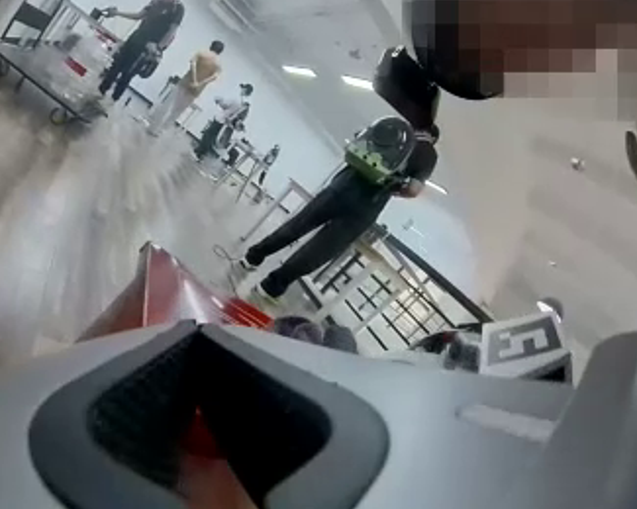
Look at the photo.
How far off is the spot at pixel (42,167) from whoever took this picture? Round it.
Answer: 88 cm from the camera.
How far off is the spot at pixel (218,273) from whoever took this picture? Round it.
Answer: 180 cm from the camera.
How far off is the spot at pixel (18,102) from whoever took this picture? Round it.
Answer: 97 cm from the camera.
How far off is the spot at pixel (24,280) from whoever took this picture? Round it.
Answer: 55 cm from the camera.
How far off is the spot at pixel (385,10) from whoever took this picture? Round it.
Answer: 185 cm from the camera.
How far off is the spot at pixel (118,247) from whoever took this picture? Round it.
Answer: 107 cm from the camera.
